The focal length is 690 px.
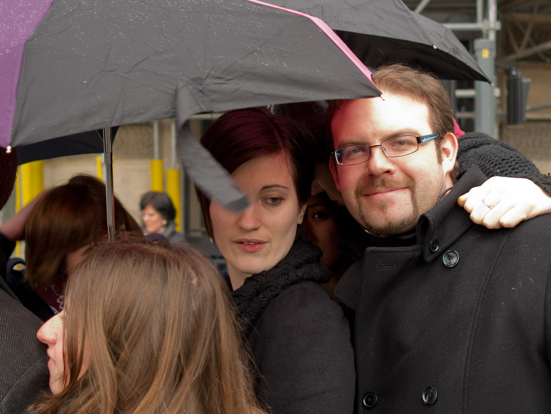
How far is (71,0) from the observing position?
1.22 m

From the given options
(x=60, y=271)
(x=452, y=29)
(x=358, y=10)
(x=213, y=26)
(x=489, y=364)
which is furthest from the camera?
(x=452, y=29)

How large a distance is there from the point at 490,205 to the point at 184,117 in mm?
813

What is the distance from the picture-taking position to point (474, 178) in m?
1.68

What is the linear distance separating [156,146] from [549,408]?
6.23m

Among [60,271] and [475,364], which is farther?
[60,271]

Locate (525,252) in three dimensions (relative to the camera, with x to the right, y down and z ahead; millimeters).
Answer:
(549, 99, 1487)

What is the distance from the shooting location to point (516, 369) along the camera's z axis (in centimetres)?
143

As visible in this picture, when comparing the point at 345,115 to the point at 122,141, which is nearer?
the point at 345,115

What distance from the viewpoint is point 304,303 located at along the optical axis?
1.60m

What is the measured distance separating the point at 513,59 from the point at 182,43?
23.6 ft

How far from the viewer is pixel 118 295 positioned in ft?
4.23

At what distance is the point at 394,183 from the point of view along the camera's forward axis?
163cm

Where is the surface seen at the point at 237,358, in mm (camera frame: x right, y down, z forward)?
(-76, 299, 1368)

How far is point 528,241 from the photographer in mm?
1497

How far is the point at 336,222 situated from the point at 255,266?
20.3 inches

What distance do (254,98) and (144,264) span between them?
41 centimetres

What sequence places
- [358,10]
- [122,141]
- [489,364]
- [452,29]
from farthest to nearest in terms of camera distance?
[122,141] → [452,29] → [358,10] → [489,364]

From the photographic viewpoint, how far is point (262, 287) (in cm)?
168

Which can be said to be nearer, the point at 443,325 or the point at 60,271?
the point at 443,325

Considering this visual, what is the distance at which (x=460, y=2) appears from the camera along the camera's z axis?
22.2 ft

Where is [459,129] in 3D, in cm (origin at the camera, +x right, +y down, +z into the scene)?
(56, -23, 206)

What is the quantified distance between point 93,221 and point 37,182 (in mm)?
4374
